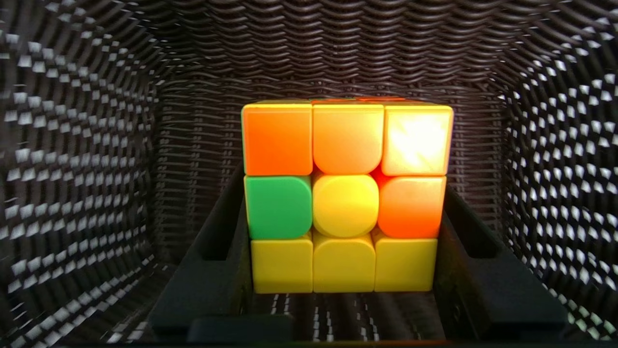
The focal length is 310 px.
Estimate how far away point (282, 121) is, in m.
0.087
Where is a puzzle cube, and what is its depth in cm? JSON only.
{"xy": [344, 193], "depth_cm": 9.3}
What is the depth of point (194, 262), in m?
0.081
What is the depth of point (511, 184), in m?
0.197
